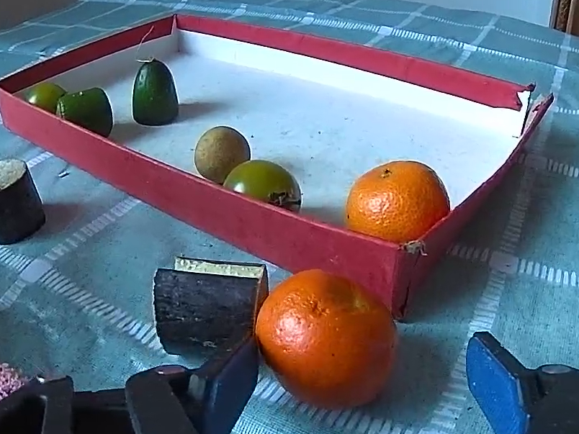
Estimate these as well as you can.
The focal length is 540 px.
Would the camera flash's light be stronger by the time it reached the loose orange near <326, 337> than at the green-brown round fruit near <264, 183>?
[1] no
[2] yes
[2] yes
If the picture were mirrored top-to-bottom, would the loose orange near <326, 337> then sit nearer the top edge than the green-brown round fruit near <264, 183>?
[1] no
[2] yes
[2] yes
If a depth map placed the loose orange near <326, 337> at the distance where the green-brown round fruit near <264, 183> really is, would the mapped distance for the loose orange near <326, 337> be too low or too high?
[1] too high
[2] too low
[1] too high
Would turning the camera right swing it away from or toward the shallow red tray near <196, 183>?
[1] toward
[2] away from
[2] away from
